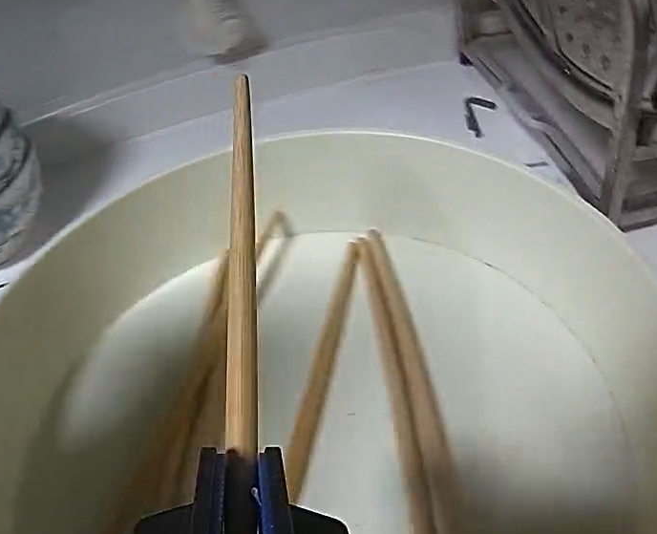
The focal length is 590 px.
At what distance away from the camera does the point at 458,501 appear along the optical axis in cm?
20.3

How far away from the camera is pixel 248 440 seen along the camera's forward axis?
12.3 cm

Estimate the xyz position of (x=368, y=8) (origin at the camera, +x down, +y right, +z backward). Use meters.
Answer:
(-0.202, 0.036, -0.427)

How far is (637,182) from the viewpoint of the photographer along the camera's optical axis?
29.2cm

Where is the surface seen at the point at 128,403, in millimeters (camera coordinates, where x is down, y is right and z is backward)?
(62, -91, -252)

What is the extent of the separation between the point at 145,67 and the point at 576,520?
0.414 metres

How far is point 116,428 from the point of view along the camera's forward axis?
0.244m

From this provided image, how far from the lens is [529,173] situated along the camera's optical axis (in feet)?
0.757

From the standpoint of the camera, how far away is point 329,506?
20.9cm

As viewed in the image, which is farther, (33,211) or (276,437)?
(33,211)

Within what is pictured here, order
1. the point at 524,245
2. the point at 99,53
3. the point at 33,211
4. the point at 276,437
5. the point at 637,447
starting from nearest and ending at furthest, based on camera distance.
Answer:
the point at 637,447
the point at 276,437
the point at 524,245
the point at 33,211
the point at 99,53

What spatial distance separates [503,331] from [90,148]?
14.18 inches

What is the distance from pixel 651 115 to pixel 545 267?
9.6cm

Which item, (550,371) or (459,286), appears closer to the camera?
(550,371)

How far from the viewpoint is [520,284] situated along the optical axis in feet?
0.865

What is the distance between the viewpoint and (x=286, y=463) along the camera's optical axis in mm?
222

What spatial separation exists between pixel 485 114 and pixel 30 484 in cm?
36.7

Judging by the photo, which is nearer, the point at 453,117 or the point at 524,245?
the point at 524,245

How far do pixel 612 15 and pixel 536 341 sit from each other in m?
0.166

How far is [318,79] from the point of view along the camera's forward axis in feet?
1.484

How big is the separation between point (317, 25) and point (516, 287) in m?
0.273

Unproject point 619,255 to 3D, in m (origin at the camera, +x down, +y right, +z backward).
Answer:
(-0.007, 0.110, -0.203)

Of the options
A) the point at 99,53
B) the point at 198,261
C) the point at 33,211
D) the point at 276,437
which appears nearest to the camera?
the point at 276,437
